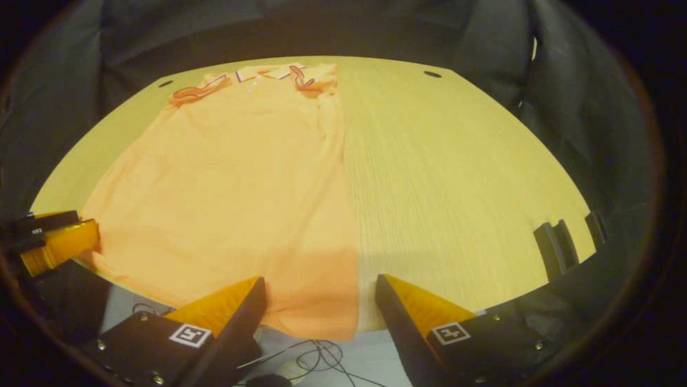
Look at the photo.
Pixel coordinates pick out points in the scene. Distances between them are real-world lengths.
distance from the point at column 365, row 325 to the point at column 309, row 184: 15 centimetres
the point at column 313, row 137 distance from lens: 26 centimetres
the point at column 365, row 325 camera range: 13 centimetres
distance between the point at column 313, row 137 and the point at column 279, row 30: 56 centimetres
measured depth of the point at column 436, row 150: 26 centimetres
